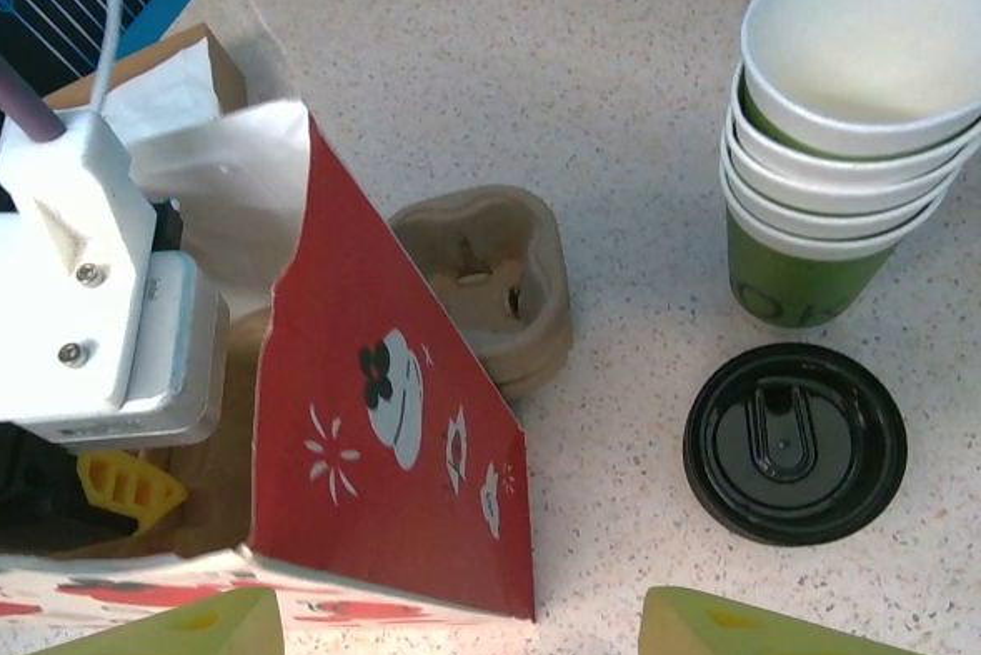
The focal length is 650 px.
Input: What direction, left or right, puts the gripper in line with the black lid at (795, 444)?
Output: Right.
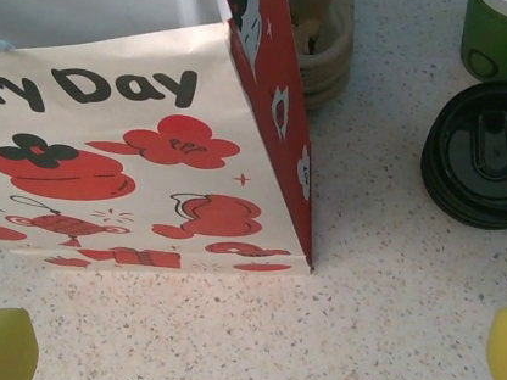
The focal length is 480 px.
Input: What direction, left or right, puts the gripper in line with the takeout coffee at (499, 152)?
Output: Right.
